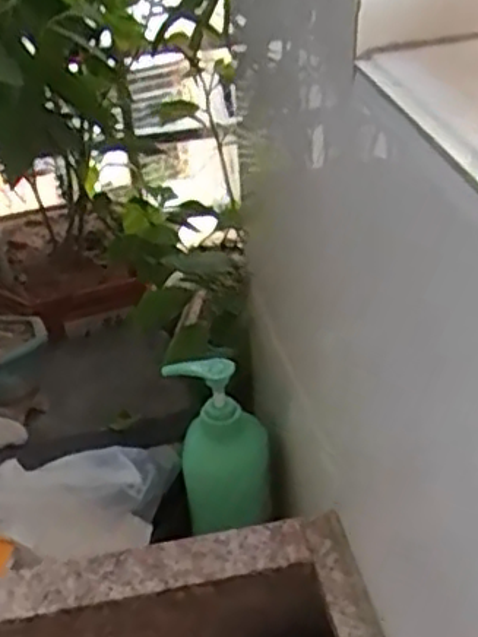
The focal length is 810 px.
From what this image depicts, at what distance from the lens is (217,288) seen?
0.74m

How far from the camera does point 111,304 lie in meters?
0.93

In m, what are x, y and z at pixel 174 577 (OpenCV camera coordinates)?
(-0.041, 0.165, 0.500)

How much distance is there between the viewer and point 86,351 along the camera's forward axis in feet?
2.91

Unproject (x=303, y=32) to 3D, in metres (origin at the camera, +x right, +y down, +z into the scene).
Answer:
(0.062, -0.274, 0.816)

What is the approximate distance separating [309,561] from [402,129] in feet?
0.97

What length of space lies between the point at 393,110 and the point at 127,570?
0.33 meters

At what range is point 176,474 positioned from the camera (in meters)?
0.70

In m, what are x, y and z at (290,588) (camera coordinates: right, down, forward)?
(0.034, 0.179, 0.523)

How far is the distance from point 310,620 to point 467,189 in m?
0.36

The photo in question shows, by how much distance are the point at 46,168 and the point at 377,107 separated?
678 mm

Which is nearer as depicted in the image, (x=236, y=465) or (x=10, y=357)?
(x=236, y=465)

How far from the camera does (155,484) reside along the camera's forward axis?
0.70 metres

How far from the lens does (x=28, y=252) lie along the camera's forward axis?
3.308 ft

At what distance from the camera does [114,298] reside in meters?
0.93

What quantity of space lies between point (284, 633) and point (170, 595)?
96 millimetres

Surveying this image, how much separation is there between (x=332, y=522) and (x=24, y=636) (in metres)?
0.22

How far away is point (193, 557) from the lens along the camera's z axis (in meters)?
0.51

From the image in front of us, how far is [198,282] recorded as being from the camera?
0.75 metres
